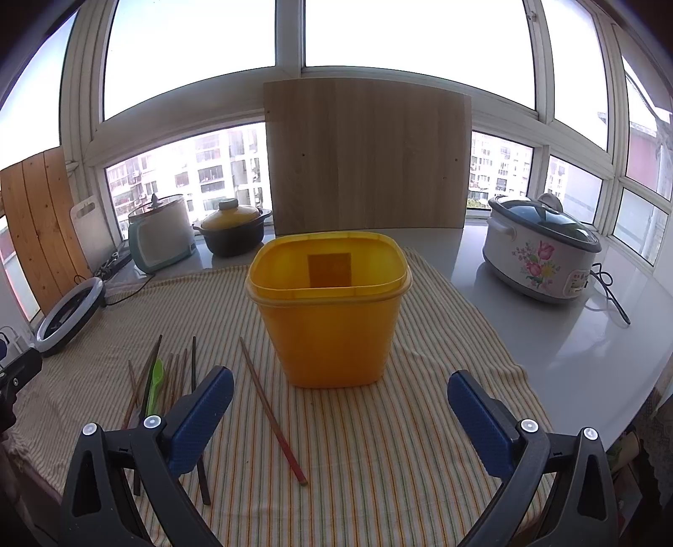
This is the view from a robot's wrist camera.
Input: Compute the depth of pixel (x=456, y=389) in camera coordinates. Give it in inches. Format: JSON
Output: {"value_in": 3.8}
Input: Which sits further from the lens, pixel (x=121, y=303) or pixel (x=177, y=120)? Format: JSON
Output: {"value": "pixel (x=177, y=120)"}
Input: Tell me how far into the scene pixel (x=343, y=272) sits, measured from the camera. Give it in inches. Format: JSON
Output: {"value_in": 12.0}
